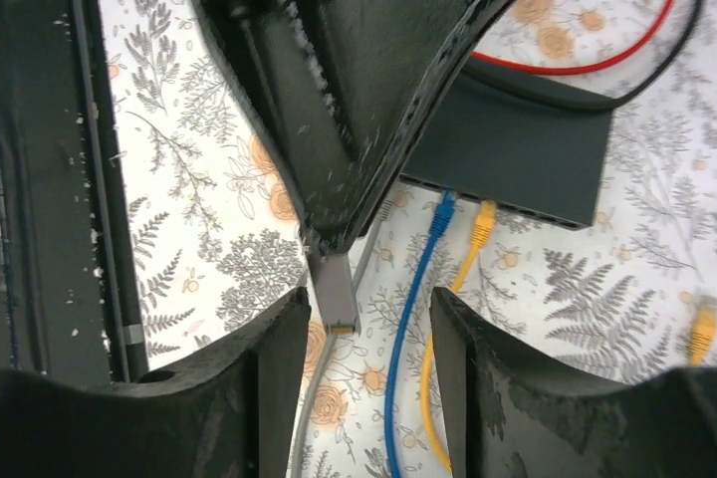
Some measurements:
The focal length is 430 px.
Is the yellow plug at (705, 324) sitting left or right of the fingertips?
right
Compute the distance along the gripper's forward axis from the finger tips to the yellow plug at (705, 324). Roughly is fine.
8 cm
